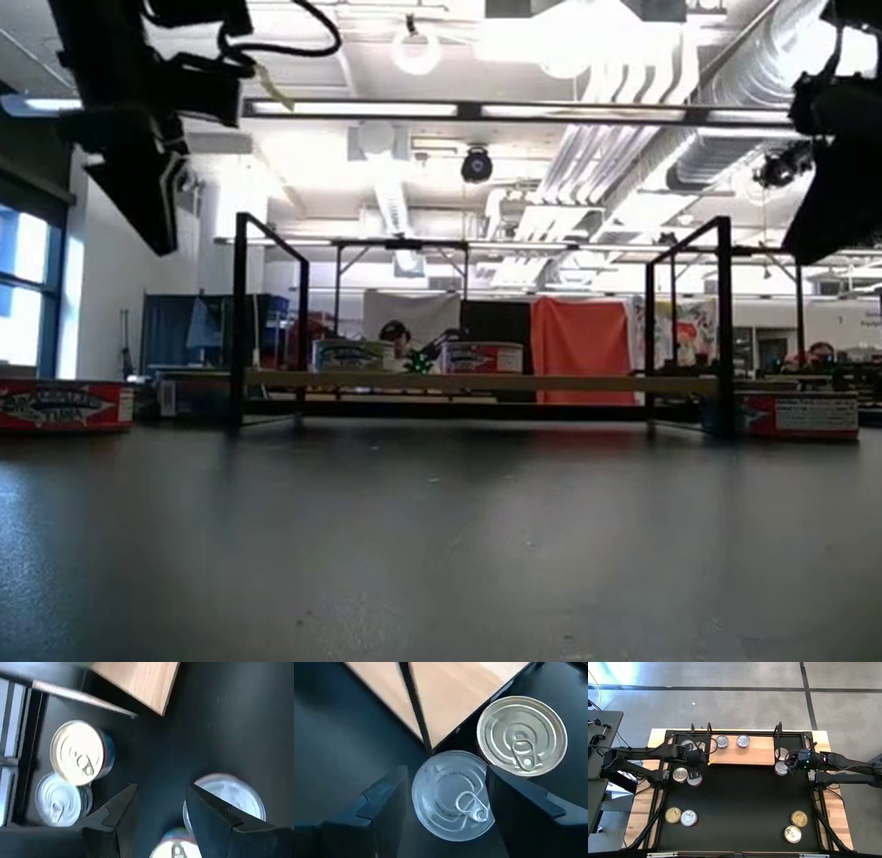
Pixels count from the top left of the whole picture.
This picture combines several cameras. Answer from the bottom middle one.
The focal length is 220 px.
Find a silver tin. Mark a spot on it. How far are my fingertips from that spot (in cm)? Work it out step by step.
Where the fingertips would meet: at (450, 774), depth ≈ 10.9 cm
Silver tin: at (453, 794), depth ≈ 21.4 cm
Forward = object depth − fingertip depth = 21.4 − 10.9 = 10.5 cm
Right of the fingertips ≈ 1.2 cm
Down from the fingertips ≈ 3.7 cm
Straight-line distance = √(forward² + right² + down²) = √(10.5² + 1.2² + 3.7²) = 11.2 cm
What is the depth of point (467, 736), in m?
0.246
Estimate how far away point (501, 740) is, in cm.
21.8
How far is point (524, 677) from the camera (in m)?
0.292
